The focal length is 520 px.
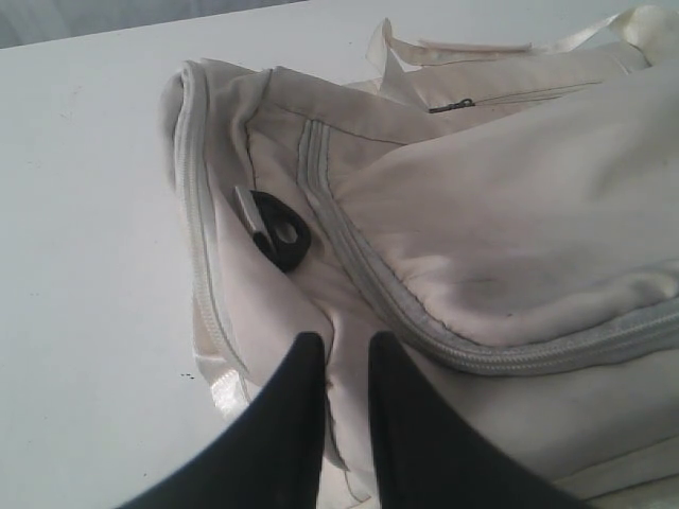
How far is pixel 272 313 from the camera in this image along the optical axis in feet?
0.575

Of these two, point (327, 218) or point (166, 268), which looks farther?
point (166, 268)

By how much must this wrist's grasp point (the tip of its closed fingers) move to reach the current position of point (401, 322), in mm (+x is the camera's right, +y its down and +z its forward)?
(22, 2, 74)

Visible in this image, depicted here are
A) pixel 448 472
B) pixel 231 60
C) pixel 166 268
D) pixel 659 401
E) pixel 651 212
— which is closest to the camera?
pixel 448 472

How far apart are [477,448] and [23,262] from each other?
41.7cm

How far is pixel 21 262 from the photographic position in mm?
401

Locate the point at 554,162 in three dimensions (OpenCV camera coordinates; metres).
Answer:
(0.114, -0.036, 0.278)

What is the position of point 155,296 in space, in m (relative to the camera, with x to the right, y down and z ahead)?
(-0.130, 0.047, 0.374)

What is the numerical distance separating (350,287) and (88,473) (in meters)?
0.203

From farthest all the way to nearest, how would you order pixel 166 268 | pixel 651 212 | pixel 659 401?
pixel 166 268, pixel 651 212, pixel 659 401

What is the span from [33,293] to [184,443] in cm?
17.0

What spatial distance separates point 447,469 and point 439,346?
0.117 meters

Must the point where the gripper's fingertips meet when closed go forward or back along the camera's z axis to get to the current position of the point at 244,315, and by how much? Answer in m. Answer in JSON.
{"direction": "forward", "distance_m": 0.060}

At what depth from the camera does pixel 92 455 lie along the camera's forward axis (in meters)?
0.305

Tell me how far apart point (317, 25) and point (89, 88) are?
0.848ft

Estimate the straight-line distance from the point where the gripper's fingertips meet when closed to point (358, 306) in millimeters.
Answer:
80

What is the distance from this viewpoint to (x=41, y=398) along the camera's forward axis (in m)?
0.329

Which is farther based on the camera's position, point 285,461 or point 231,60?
point 231,60

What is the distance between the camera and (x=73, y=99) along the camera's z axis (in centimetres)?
53.6

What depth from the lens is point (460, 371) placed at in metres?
0.183

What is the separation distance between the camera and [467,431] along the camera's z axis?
0.078 metres

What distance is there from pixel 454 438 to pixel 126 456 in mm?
285

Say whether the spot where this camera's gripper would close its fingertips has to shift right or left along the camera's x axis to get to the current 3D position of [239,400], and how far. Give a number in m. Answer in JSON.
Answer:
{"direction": "left", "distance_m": 0.059}

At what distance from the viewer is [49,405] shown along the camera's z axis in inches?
12.83

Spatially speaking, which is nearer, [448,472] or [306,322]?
[448,472]

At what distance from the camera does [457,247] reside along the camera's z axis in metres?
0.229

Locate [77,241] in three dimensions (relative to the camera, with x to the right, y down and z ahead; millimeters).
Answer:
(-203, 8, 411)
